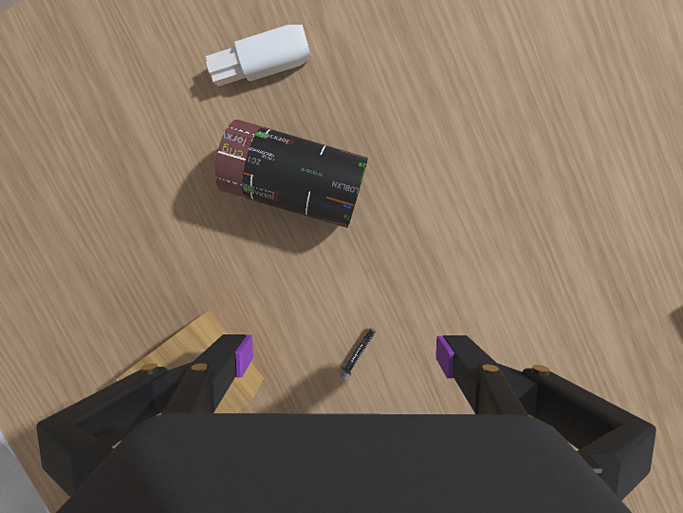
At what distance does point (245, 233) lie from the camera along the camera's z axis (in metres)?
0.192

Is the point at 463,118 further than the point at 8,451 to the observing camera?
No

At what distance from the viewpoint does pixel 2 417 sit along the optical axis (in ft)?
0.688

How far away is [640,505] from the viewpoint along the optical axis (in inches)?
8.01

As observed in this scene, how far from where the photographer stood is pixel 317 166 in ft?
0.507

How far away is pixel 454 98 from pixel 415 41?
32mm

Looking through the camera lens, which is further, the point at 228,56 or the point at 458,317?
the point at 458,317

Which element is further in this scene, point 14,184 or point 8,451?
point 8,451

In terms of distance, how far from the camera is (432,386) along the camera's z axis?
0.199 meters

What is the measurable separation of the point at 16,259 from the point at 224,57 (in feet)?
0.502

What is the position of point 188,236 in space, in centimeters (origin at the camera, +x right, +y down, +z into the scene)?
(-7.9, -1.1, 19.3)

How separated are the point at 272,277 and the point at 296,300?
17mm

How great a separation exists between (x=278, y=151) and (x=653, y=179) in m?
0.180

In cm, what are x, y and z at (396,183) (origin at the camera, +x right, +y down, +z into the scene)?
(2.8, -3.6, 18.6)

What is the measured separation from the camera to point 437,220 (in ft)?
0.615

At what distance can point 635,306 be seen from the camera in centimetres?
19.0

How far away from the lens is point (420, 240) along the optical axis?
0.189 m
